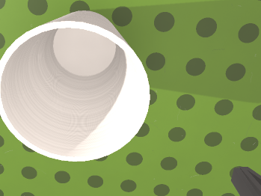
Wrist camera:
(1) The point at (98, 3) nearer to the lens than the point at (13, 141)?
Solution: yes
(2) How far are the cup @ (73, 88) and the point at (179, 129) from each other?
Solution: ~102 mm
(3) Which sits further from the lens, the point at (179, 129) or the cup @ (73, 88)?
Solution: the point at (179, 129)
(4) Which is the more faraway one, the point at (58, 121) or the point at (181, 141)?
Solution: the point at (181, 141)
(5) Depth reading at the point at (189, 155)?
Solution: ~272 mm
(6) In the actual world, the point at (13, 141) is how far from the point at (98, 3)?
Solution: ~143 mm
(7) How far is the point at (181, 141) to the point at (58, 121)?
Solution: ~126 mm
